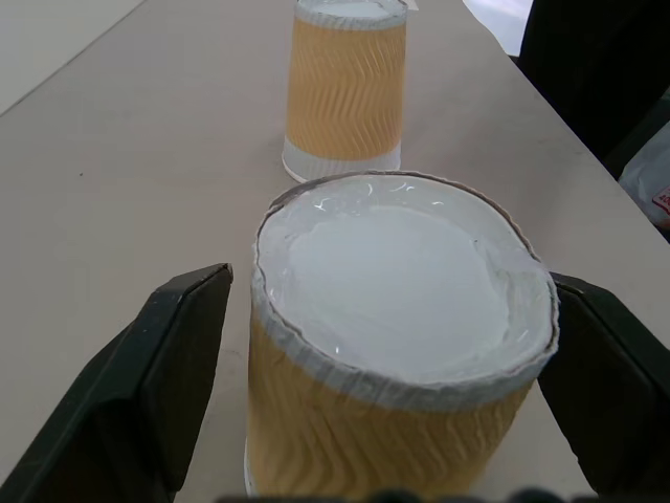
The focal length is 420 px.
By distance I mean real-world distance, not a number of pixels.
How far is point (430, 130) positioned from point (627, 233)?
13.1cm

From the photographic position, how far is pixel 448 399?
0.058m

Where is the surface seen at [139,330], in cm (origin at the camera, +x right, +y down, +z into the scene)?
(-3.1, 1.2, 6.6)

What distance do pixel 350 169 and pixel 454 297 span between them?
15.0cm

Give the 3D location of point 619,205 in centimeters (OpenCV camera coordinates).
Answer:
(15.9, -2.7, 22.9)

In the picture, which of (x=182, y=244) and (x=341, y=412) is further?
(x=182, y=244)

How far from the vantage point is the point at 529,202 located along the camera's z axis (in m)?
0.224

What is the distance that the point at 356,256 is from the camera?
7.7 centimetres

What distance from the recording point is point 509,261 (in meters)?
0.075

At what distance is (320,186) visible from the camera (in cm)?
9.1

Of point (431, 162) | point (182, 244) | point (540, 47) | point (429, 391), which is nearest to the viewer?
point (429, 391)

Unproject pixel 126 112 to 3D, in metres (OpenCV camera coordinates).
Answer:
(-0.136, -0.092, 0.269)

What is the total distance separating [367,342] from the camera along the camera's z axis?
0.062 m

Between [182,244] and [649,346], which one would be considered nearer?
[649,346]

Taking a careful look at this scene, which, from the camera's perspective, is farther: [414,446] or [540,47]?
[540,47]

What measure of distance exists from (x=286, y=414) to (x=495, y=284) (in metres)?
0.042

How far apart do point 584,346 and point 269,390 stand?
0.056m

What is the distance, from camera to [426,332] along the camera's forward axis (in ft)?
0.211

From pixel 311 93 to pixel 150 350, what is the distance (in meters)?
0.161

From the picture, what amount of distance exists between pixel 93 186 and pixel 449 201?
19.1cm

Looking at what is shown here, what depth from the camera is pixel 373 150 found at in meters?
0.209

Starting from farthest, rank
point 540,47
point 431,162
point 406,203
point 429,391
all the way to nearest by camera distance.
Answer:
1. point 540,47
2. point 431,162
3. point 406,203
4. point 429,391

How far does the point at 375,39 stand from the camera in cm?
18.1
